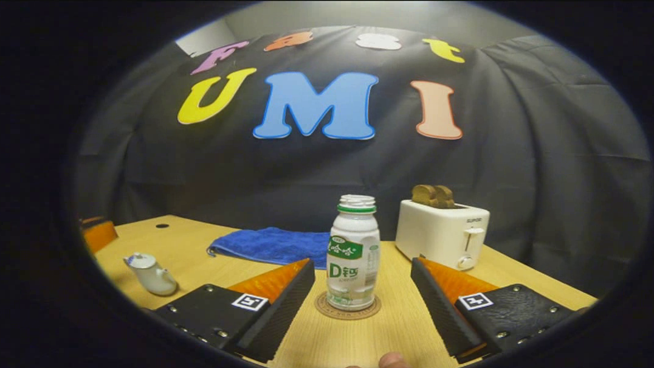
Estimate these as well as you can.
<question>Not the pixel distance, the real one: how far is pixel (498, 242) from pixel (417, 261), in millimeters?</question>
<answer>713mm</answer>
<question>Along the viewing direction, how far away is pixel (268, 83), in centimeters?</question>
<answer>49.5cm</answer>
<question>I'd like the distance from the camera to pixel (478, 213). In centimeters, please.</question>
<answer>25.2cm</answer>
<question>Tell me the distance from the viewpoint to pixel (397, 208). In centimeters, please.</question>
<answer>49.7cm</answer>
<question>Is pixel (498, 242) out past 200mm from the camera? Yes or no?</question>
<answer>yes</answer>
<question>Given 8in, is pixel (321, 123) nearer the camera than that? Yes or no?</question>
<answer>no</answer>
